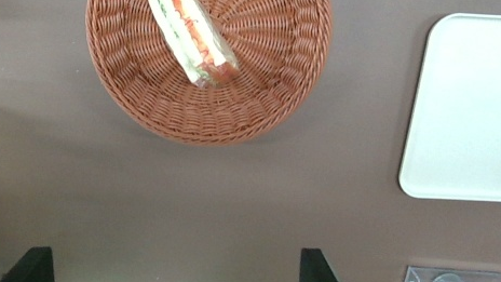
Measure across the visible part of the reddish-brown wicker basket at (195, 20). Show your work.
True size ≈ 29.2 cm
Opposite edges: (86, 20), (330, 20)
Apparent size = 330 − 86 = 244 px
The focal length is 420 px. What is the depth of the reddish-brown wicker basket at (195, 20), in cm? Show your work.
Distance = focal length × true size / apparent size = 420 × 29.2 / 244 = 50.3 cm
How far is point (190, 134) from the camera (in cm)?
55.3
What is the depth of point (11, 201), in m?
0.649
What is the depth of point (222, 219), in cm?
64.9
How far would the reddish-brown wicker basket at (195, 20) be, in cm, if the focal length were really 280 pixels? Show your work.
Distance = focal length × true size / apparent size = 280 × 29.2 / 244 = 33.5 cm
